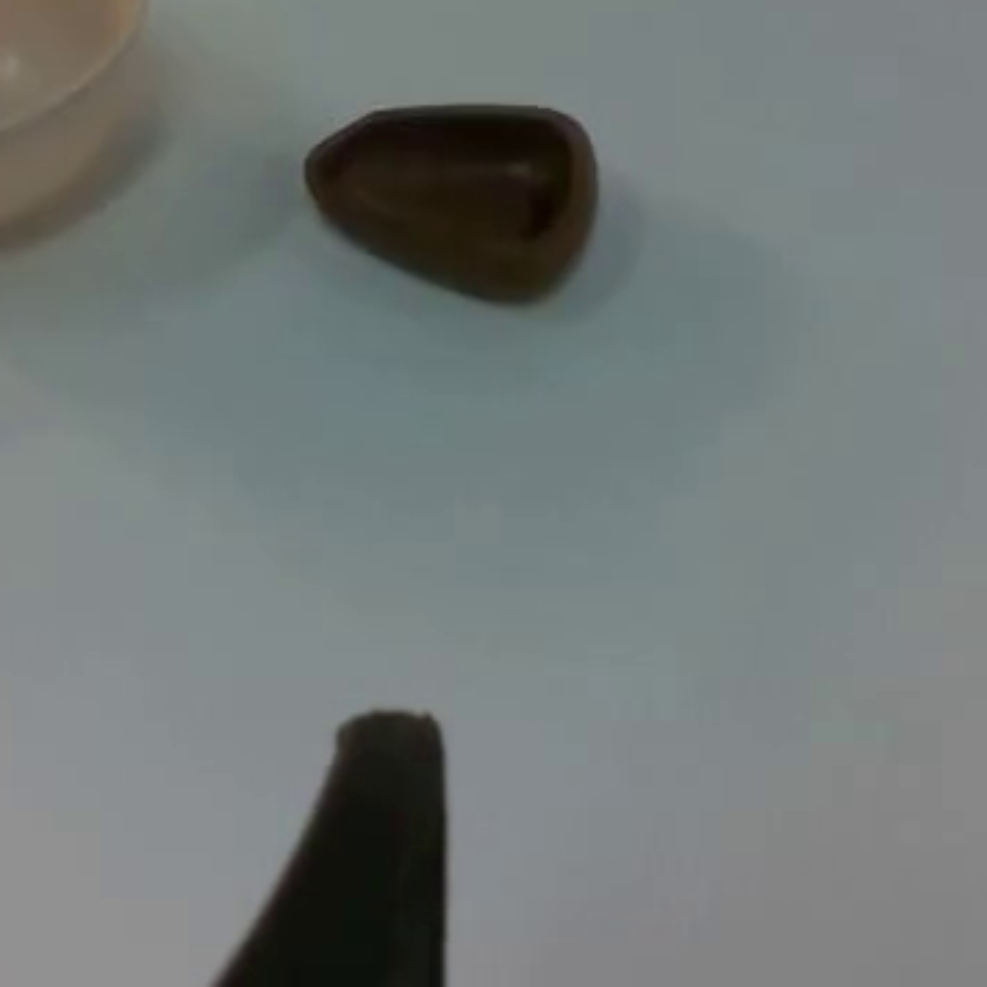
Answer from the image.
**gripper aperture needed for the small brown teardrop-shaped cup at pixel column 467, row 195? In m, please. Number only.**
0.088

